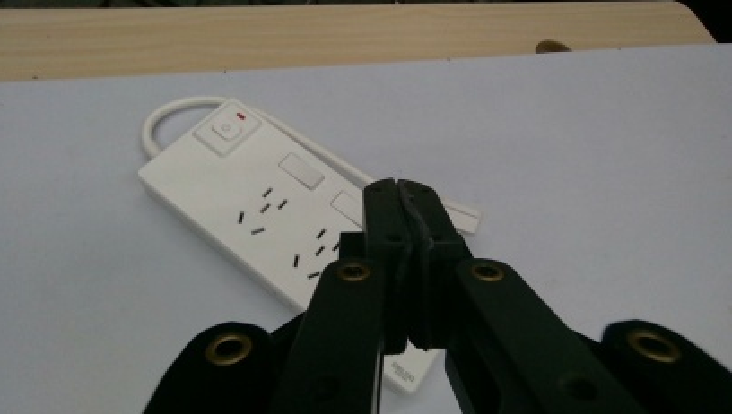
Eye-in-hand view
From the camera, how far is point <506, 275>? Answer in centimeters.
7.4 cm
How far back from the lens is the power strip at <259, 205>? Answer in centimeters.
24.6 cm
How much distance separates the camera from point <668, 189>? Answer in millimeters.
342 mm
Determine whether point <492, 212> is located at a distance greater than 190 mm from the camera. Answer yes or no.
yes
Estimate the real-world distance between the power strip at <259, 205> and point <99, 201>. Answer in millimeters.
107 mm
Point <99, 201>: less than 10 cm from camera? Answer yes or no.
no
